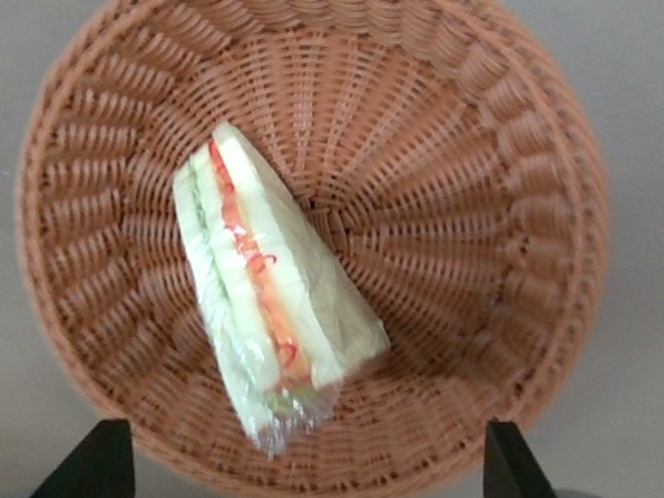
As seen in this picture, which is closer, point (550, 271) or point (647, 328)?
point (550, 271)

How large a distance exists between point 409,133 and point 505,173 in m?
0.055

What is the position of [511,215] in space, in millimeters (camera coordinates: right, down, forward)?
(97, -18, 317)

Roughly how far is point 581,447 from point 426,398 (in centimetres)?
10.7

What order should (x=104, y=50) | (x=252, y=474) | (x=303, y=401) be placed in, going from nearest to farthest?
(x=303, y=401)
(x=104, y=50)
(x=252, y=474)

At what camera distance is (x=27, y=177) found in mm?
299

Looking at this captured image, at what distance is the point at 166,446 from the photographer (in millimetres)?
333

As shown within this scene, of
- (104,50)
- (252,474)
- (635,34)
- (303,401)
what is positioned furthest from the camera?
(252,474)

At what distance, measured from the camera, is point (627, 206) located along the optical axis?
1.063 ft

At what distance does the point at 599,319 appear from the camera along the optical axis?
34.1cm

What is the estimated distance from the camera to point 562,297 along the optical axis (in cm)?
28.9

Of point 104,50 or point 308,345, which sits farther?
point 104,50

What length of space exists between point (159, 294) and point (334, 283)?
0.128m

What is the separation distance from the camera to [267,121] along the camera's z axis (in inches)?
12.43

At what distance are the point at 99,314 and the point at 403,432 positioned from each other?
0.182 m

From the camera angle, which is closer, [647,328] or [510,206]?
[510,206]

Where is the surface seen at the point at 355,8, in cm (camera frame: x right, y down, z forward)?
(1.2, -11.5, 28.4)

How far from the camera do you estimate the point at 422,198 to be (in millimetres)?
319

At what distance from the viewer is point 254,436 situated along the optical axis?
0.236m

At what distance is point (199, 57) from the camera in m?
0.313

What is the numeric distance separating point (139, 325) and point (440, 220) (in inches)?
7.21

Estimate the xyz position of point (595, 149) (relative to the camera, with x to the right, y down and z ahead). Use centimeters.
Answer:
(11.8, -4.5, 26.3)

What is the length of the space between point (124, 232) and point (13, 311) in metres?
0.099
